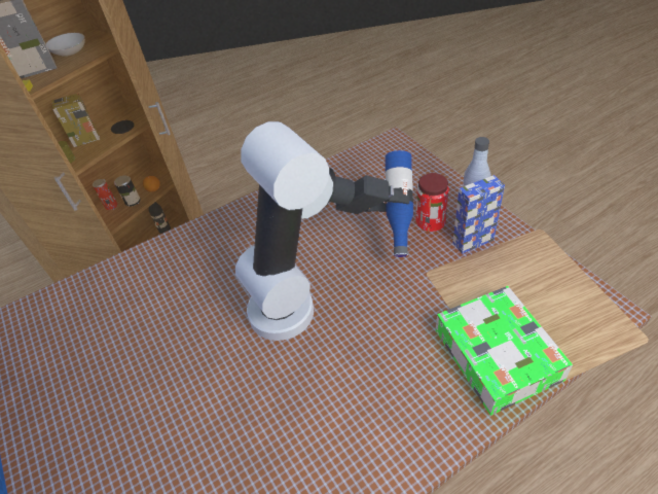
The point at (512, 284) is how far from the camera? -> About 43.9 inches.
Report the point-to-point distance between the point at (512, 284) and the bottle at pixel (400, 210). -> About 11.7 inches.
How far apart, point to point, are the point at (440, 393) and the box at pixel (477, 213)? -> About 15.5 inches.
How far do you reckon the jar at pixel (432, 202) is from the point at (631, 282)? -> About 56.6 inches.
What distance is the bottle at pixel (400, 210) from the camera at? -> About 43.3 inches.
